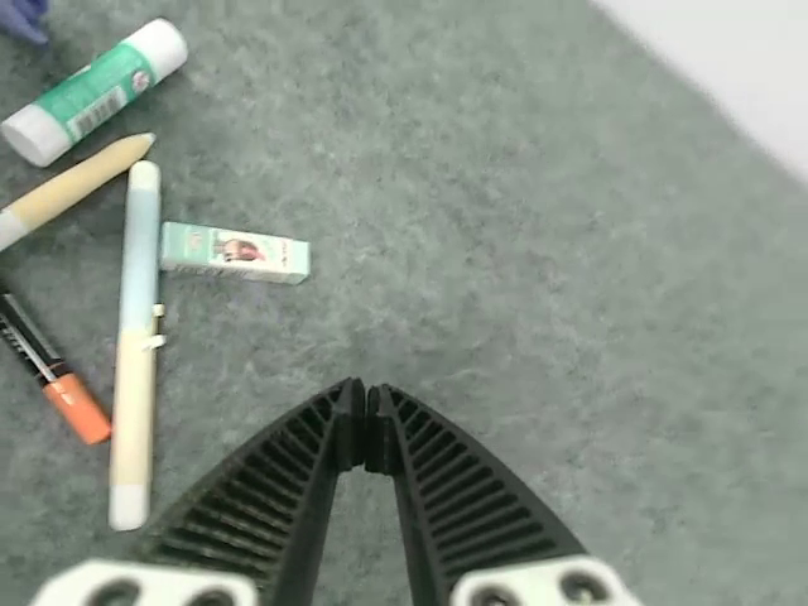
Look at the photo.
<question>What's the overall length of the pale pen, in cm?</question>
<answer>13.8</answer>
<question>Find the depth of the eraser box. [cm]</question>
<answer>22.8</answer>
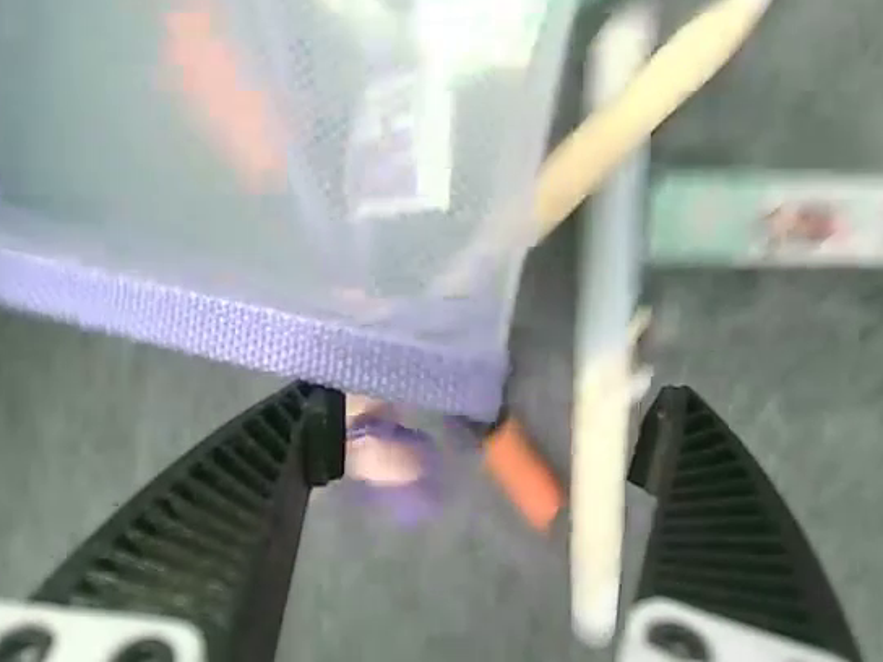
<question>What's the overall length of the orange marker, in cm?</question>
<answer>2.6</answer>
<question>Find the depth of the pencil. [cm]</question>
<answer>14.5</answer>
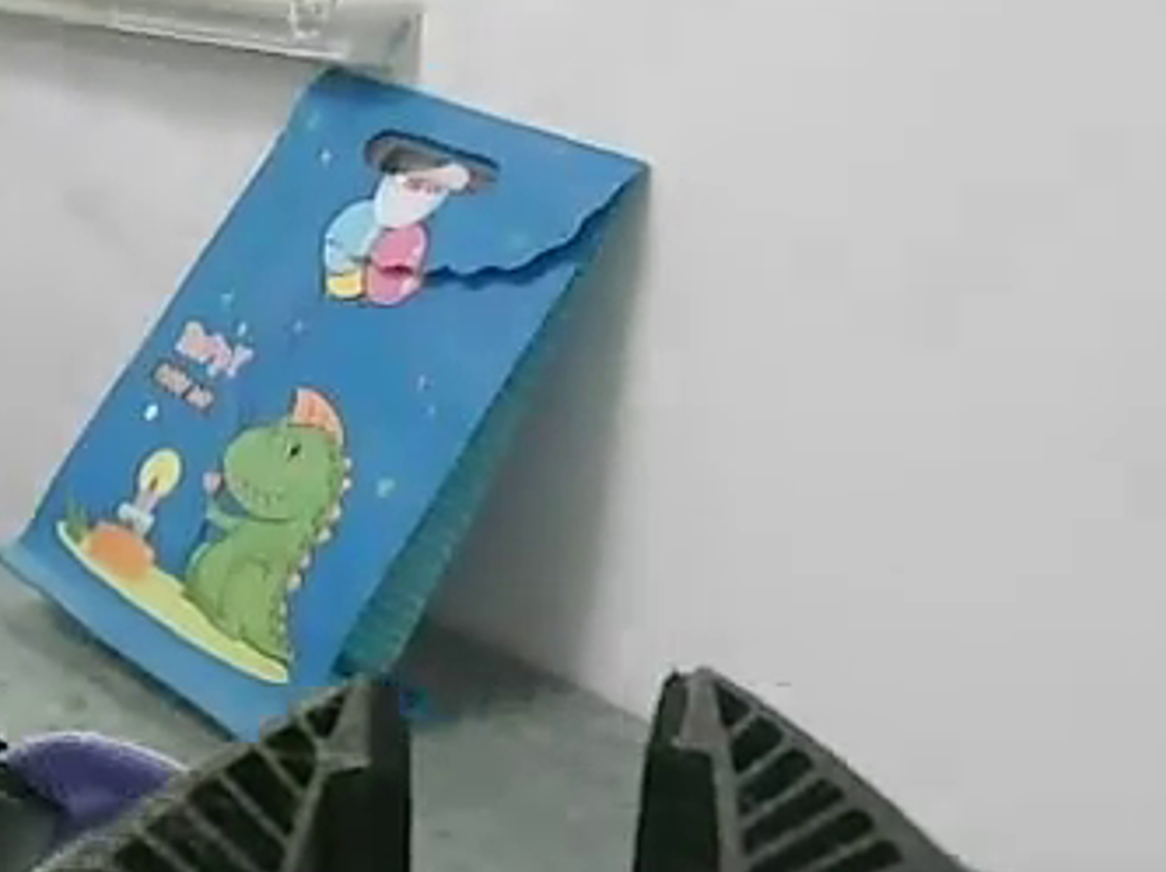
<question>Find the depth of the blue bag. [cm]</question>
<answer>59.2</answer>
